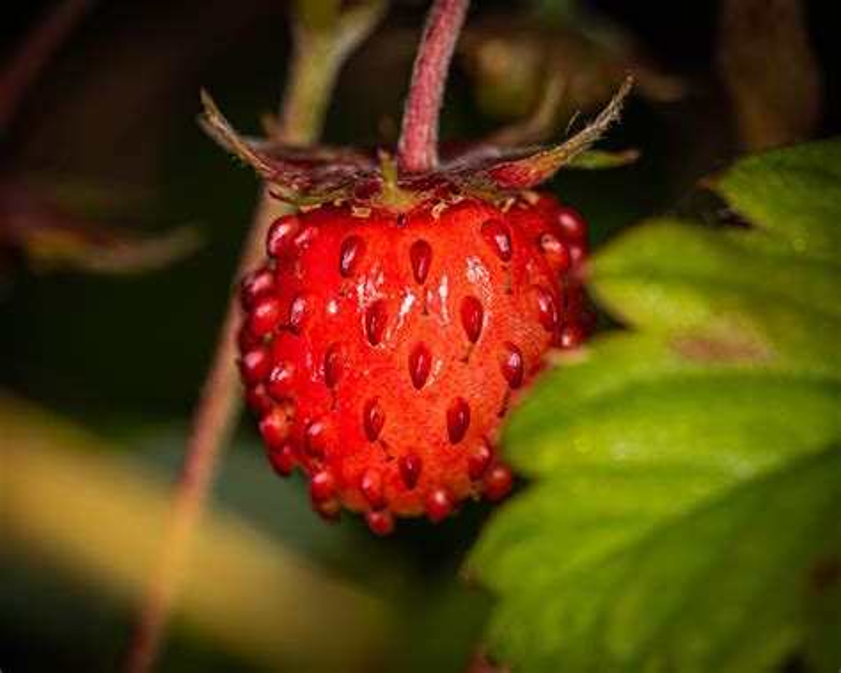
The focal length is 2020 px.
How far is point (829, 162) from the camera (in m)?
0.063
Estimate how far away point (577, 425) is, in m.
0.062
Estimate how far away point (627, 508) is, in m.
0.062
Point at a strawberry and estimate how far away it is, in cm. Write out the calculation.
Pixel: (405, 318)
Endpoints: (323, 514), (628, 80)
Size in pixels = sqrt((628 - 323)**2 + (514 - 80)**2) = 530 px
Actual size ~ 1.8 cm
Distance from the camera = focal length * actual size / size in pixels = 2020 * 1.8 / 530 = 6.9 cm
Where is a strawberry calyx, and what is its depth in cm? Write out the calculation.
Pixel: (384, 176)
Endpoints: (224, 148), (618, 116)
Size in pixels = sqrt((618 - 224)**2 + (148 - 116)**2) = 395 px
Actual size ~ 1.4 cm
Distance from the camera = focal length * actual size / size in pixels = 2020 * 1.4 / 395 = 7.2 cm
